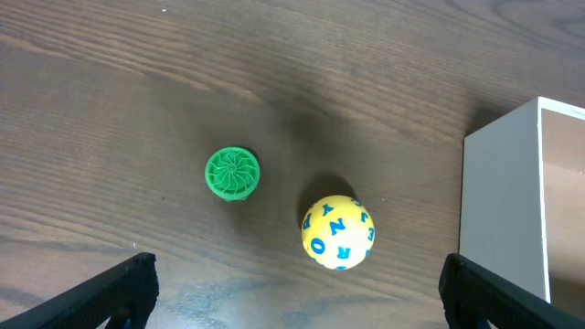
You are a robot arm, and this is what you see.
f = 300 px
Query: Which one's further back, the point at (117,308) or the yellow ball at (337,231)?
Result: the yellow ball at (337,231)
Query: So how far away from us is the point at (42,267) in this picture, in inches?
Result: 10.2 in
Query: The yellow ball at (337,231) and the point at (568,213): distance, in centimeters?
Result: 30.9 cm
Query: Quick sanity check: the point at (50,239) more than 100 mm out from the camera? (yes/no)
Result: yes
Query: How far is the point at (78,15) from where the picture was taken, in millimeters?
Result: 338 mm
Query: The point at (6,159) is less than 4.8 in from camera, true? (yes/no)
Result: no
